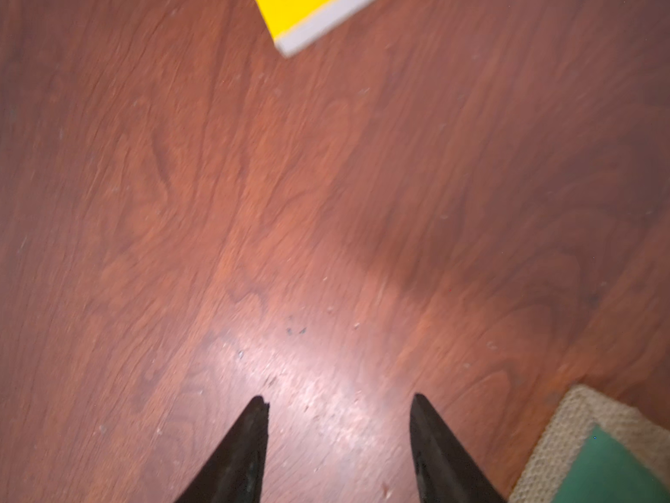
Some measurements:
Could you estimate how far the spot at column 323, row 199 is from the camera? About 6.3 inches.
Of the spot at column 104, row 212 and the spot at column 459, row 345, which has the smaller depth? The spot at column 459, row 345.
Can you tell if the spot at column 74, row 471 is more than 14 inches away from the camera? No.
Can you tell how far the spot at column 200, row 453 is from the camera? About 7.3 inches.
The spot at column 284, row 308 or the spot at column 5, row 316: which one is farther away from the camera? The spot at column 5, row 316.
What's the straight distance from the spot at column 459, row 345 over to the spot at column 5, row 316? About 11.9 inches.
